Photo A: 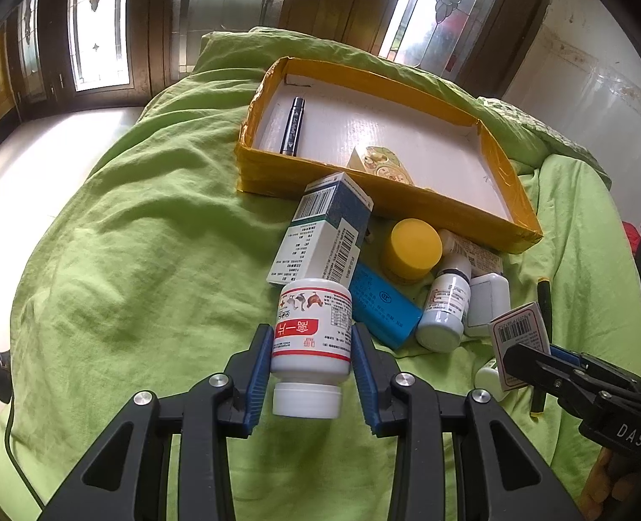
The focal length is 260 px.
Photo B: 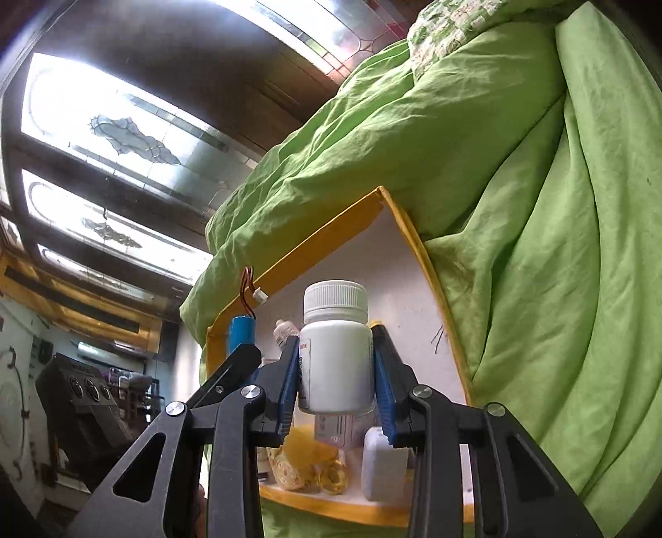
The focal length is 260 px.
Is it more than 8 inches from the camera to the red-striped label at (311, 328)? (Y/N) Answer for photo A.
N

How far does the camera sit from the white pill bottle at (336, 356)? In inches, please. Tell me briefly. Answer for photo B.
About 3.8 inches.

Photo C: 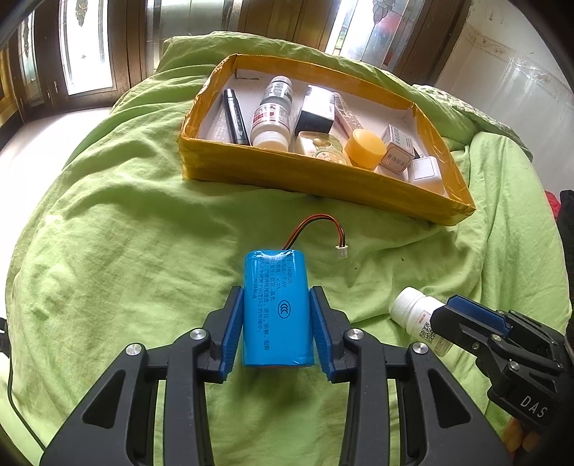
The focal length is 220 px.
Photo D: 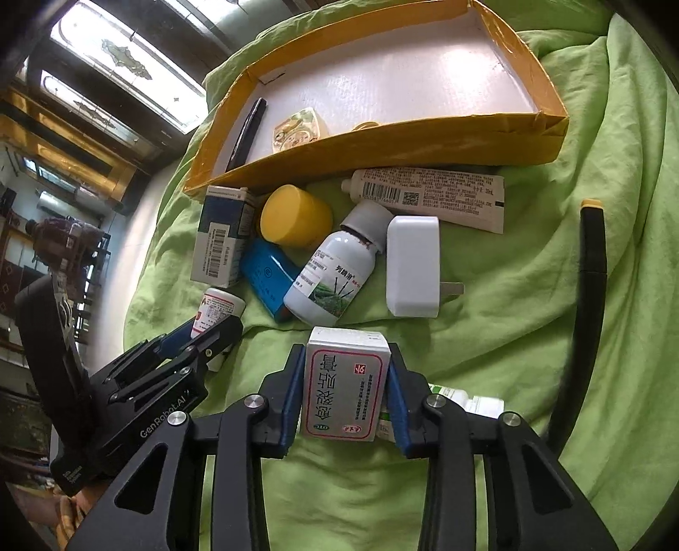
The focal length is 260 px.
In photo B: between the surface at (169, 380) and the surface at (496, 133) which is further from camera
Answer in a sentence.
The surface at (169, 380) sits farther back.

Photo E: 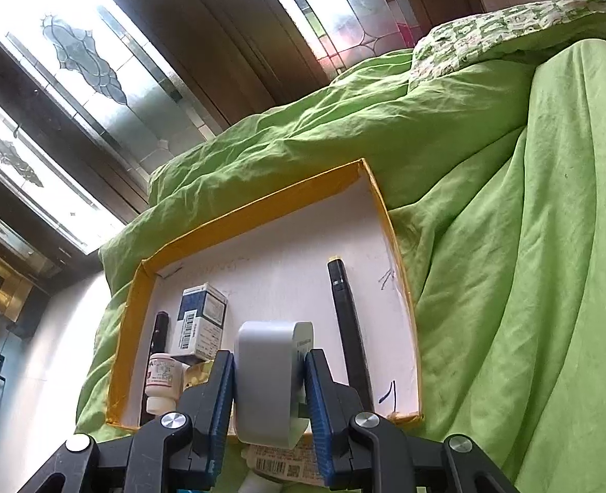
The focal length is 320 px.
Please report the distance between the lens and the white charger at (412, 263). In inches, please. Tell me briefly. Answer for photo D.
Looks like 4.6 inches.

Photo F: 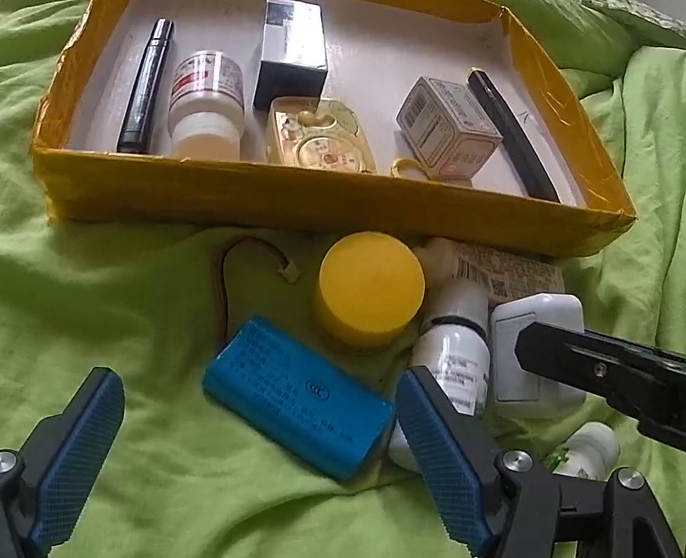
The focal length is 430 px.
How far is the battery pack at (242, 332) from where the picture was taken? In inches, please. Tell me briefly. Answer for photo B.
Roughly 6.5 inches from the viewpoint.

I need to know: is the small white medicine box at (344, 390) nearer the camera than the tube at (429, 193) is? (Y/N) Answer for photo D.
Y

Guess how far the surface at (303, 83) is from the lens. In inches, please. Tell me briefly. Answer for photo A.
Depth: 11.6 inches.

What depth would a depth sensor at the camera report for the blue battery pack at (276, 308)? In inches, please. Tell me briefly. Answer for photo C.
4.2 inches from the camera.

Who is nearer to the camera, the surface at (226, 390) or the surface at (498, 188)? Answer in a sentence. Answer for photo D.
It's the surface at (498, 188).

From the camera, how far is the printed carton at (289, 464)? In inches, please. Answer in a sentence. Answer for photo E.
The depth is 7.7 inches.

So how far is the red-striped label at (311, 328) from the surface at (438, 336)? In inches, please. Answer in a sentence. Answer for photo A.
It's about 3.9 inches.

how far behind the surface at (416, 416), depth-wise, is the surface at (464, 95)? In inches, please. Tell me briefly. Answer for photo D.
2.8 inches, approximately.

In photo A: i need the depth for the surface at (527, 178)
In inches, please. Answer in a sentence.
The camera is 12.5 inches from the surface at (527, 178).

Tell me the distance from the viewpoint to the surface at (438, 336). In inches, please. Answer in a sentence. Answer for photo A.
Its depth is about 6.0 inches.

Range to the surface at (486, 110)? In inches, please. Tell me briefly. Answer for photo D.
Estimated at 5.3 inches.

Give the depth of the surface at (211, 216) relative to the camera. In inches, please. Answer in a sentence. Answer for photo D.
I'd say 6.9 inches.

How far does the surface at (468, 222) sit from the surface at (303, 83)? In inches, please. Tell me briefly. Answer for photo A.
Approximately 10.7 inches.

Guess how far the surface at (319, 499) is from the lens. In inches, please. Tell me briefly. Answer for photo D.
Looks like 4.6 inches.

